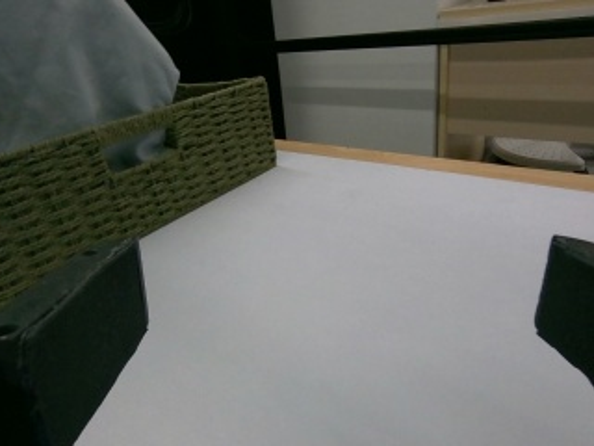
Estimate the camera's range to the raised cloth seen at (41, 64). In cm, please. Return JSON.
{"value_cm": 34.8}

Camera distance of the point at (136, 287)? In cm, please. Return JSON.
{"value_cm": 9.0}

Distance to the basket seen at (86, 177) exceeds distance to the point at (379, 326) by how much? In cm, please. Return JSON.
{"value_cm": 10.4}

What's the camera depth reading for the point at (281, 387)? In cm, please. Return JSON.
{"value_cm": 23.2}

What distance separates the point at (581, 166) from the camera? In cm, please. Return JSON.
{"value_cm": 157.8}

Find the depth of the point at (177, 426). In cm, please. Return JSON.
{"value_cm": 21.7}

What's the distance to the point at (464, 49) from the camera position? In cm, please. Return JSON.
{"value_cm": 135.9}

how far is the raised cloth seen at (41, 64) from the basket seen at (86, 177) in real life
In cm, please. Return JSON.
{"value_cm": 10.1}

